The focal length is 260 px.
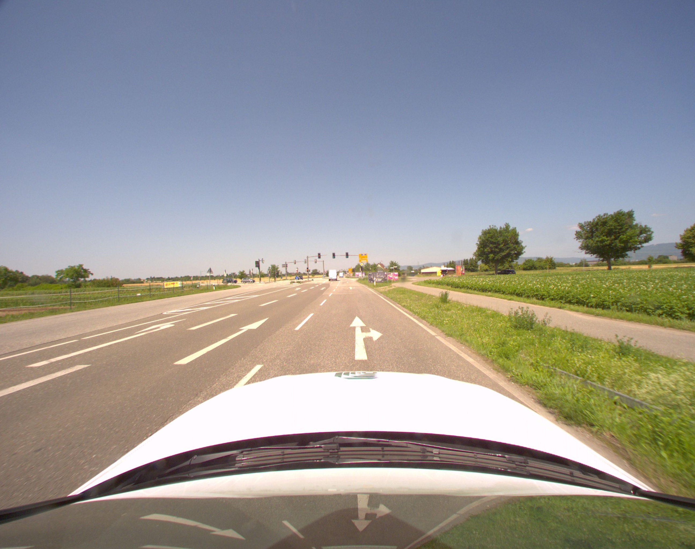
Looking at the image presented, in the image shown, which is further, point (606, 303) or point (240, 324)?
point (606, 303)

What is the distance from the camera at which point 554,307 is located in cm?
1135

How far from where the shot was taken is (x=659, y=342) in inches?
222

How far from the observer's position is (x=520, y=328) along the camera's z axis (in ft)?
21.0

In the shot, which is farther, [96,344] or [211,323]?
[211,323]

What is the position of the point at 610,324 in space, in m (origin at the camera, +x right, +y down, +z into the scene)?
(7.54, 1.49, 7.61)

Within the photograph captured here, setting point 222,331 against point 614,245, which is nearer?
point 222,331

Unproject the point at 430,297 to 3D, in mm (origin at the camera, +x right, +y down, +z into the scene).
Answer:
(4965, 1504, 16478)

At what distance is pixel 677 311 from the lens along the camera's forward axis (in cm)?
854

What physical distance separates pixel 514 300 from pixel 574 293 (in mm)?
2534

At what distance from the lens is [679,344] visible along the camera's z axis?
546 cm

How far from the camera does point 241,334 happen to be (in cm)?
690

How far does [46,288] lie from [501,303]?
112 m

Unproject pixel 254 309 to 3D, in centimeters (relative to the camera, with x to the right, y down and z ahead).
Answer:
(-451, 167, 1196)

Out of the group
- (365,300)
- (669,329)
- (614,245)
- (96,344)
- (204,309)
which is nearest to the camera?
(96,344)

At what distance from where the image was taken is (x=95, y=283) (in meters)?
69.5

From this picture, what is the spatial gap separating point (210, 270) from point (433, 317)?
117 feet

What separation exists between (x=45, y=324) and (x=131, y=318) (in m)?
3.45

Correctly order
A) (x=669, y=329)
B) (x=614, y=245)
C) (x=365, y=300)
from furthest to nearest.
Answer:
(x=614, y=245)
(x=365, y=300)
(x=669, y=329)

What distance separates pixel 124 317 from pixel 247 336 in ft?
25.3

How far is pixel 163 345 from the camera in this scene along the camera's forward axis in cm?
591

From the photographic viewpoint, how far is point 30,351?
555 cm

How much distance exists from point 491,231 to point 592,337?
57484 millimetres
